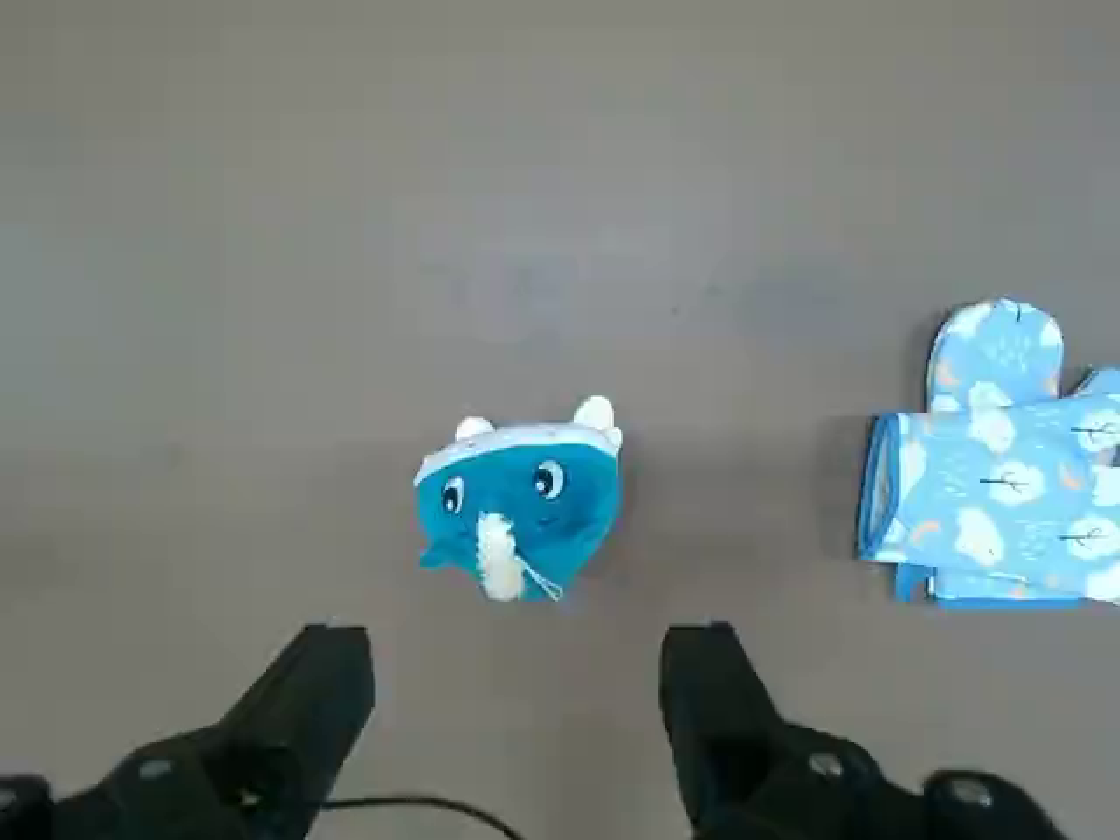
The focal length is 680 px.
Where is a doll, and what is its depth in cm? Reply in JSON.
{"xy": [518, 497], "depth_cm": 40.8}
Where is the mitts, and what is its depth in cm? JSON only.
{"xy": [998, 464], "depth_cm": 55.3}
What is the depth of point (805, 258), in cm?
56.4
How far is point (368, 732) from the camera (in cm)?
62.4
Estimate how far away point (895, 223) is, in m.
0.559
